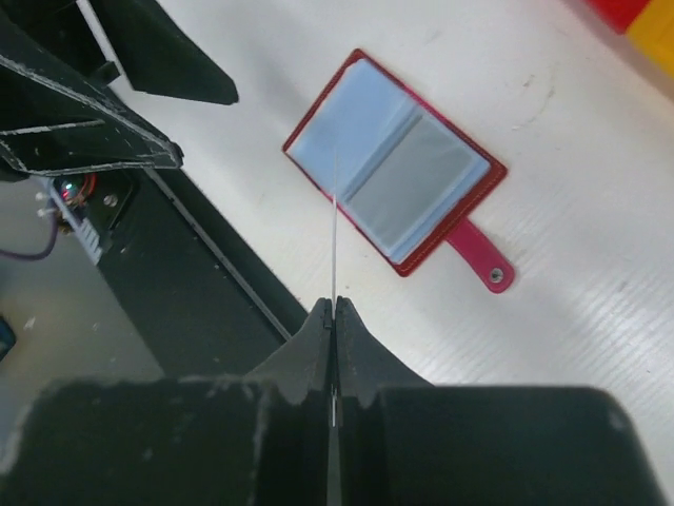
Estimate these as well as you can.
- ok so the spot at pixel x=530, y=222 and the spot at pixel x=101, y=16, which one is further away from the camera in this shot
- The spot at pixel x=530, y=222.
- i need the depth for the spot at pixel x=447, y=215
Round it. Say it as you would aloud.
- Twenty-eight centimetres.
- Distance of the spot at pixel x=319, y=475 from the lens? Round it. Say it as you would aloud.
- Six centimetres.
